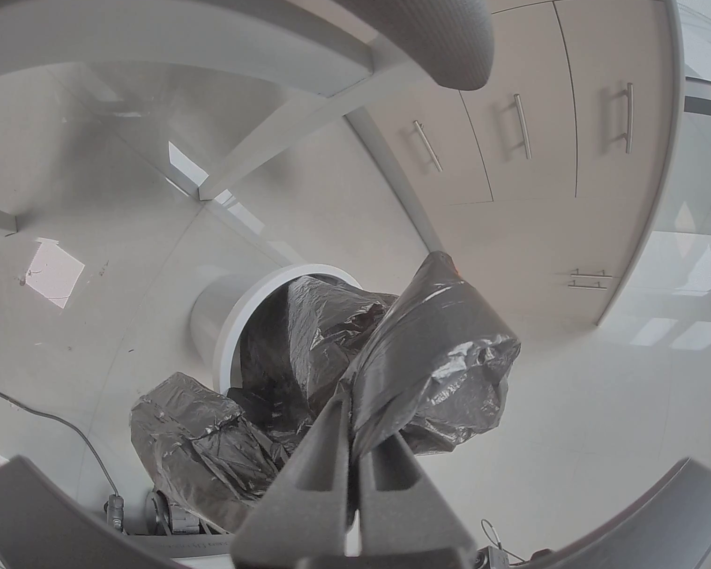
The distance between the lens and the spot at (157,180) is 30.5 centimeters.
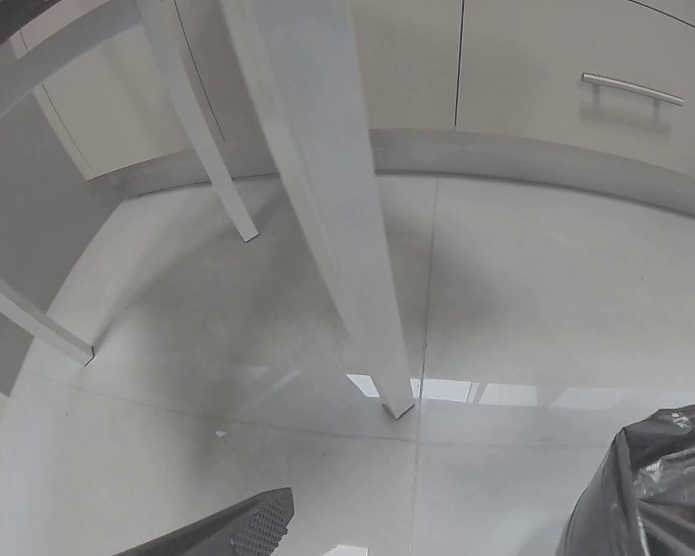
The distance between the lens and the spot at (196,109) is 36.2 centimeters.
